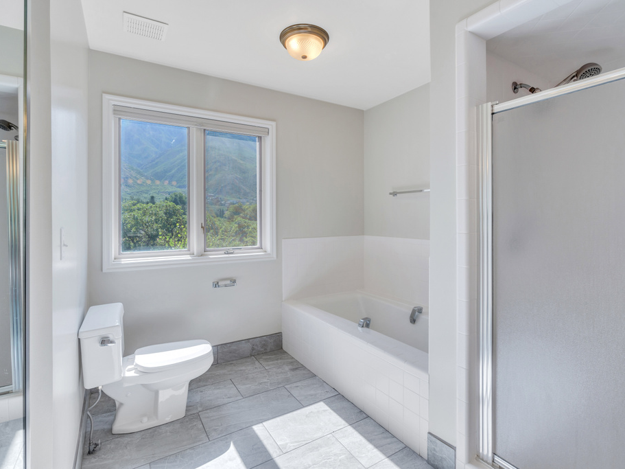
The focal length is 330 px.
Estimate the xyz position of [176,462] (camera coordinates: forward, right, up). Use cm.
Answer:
(172, -71, -119)

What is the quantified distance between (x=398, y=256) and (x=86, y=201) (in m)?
2.62

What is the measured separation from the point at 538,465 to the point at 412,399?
588 millimetres

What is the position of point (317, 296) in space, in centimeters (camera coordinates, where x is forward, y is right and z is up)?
(333, 5, -63)

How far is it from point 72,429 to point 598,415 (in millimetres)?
2094

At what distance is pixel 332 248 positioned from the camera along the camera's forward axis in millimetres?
3463

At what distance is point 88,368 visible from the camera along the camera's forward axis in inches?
68.3

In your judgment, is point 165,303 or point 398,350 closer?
point 398,350

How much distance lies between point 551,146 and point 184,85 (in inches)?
101

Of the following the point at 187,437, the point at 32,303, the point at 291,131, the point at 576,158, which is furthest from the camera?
the point at 291,131

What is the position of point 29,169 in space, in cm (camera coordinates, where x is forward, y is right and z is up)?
(83, -72, 17)

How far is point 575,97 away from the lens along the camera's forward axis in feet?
3.90

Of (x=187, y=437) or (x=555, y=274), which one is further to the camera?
(x=187, y=437)

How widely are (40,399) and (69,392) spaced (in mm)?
571

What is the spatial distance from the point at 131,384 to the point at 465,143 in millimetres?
2217

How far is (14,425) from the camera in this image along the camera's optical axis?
735mm

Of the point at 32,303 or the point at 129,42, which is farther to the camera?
the point at 129,42

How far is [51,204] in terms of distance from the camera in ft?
3.36

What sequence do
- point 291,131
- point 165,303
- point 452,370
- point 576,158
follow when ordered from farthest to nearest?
point 291,131, point 165,303, point 452,370, point 576,158

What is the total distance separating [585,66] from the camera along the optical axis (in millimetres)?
1542

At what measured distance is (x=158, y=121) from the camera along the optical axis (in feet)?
8.51

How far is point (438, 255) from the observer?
1598 millimetres

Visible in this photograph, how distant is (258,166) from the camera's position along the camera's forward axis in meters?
3.12
